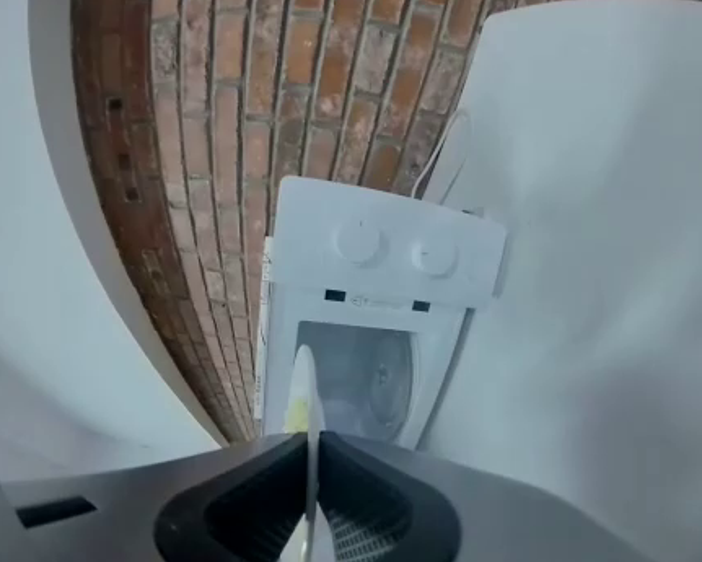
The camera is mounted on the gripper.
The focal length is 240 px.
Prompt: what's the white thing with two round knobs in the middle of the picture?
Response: it's a microwave.

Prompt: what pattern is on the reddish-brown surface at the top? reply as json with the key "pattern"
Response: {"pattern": "brick"}

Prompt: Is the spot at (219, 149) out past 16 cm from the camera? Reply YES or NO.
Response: YES.

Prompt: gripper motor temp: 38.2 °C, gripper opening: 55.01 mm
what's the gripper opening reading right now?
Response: the gripper opening reads 55.01 mm.

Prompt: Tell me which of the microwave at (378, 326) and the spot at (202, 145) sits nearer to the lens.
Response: The microwave at (378, 326).

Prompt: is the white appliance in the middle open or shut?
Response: it's open

